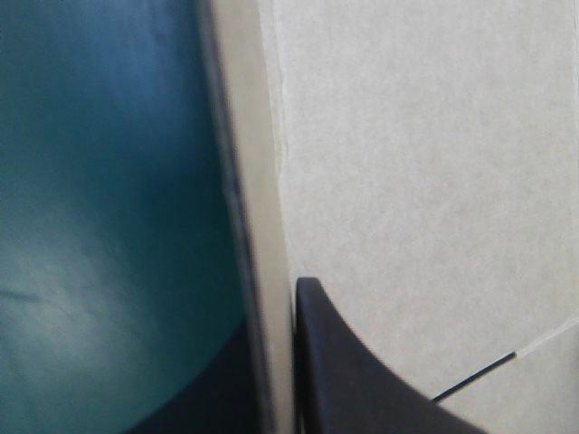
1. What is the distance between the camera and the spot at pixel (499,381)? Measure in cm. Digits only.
25
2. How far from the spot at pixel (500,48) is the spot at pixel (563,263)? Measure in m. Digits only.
0.12
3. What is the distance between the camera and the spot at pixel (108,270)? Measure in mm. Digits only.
199
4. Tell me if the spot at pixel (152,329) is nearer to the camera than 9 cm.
nope
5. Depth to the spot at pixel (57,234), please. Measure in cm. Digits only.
19
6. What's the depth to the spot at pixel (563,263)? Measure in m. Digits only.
0.25
